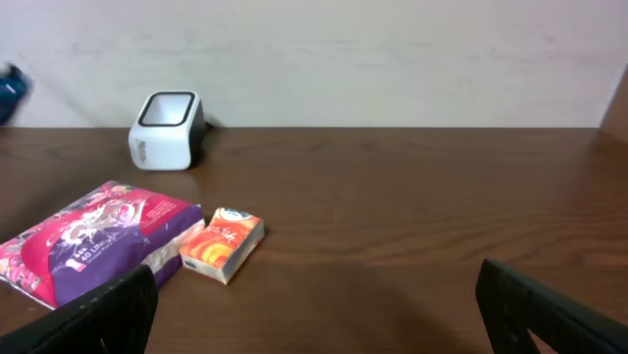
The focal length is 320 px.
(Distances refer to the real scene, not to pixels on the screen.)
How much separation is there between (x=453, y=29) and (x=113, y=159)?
582 mm

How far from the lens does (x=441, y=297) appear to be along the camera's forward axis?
0.279 meters

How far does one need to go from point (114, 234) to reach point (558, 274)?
0.406 metres

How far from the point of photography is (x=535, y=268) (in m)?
0.305

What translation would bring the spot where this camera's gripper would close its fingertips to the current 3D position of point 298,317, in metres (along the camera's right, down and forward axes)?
(-0.010, 0.083, 0.169)

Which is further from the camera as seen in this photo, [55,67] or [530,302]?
[55,67]

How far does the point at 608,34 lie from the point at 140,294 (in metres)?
0.725

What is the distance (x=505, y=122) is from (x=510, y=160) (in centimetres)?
13.9

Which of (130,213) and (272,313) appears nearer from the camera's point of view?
(272,313)

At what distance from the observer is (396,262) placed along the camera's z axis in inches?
12.40

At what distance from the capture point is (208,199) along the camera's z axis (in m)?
0.408

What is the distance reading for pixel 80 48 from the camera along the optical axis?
1.746 feet

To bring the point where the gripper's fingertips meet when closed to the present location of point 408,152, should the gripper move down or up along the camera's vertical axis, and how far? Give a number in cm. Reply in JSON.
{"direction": "up", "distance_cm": 7.1}

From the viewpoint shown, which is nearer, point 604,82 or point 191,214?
point 191,214

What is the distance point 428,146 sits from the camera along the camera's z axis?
0.531m

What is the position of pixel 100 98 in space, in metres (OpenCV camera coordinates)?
(-0.385, -0.140, 0.577)

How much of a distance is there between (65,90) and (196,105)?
28.5 cm

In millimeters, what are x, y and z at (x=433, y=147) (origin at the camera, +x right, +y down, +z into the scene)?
(202, -47, 527)

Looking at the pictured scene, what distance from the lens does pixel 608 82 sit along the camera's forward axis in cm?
54.9

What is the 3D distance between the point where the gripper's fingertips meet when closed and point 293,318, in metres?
0.188

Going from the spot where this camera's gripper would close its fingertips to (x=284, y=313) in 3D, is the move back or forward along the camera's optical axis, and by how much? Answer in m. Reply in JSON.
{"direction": "forward", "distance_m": 0.173}

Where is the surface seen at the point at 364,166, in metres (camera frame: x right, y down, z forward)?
(0.079, -0.013, 0.473)

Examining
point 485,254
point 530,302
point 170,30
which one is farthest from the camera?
point 170,30

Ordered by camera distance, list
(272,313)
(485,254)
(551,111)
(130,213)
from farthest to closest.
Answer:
(551,111)
(485,254)
(130,213)
(272,313)

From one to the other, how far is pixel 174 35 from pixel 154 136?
7.65 inches

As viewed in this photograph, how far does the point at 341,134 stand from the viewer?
1.877ft

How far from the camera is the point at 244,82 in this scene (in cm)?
55.9
